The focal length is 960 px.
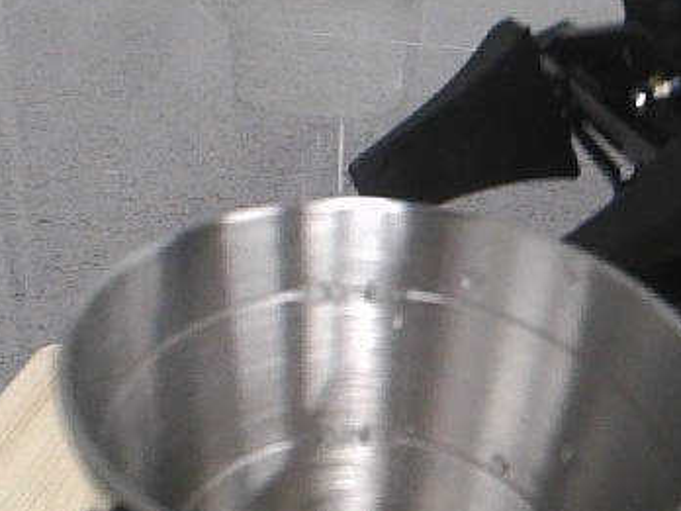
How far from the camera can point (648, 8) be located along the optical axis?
0.255m

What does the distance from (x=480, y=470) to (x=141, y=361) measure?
4.9cm

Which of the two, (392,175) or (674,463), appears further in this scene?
(392,175)

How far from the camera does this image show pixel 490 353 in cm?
12.9

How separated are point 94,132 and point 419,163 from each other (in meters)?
0.340

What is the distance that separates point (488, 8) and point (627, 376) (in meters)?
0.786

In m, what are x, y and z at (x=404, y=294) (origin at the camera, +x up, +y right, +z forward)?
(-0.005, 0.009, 0.132)

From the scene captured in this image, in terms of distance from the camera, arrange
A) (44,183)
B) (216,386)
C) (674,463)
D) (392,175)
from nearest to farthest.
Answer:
(674,463) → (216,386) → (392,175) → (44,183)

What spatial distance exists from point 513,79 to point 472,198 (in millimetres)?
240

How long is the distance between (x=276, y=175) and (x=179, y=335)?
435 millimetres

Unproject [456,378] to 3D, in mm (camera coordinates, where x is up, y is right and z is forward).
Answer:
(-17, 16, 133)

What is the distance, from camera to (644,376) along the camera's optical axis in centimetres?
11.1

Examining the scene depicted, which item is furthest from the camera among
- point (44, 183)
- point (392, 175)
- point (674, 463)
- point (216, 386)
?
point (44, 183)

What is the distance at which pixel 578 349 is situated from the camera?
0.121 m

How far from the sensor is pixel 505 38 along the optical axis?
11.69 inches

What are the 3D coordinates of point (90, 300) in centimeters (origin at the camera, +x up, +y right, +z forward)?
(-0.5, -2.6, 10.3)

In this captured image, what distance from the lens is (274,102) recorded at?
2.115 feet

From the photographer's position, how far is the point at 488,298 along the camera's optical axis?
0.128m

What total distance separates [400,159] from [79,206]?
26.1cm

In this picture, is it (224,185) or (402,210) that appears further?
(224,185)

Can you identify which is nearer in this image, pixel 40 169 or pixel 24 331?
pixel 24 331

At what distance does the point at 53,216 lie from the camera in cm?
49.9

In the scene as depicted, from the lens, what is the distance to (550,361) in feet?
0.407
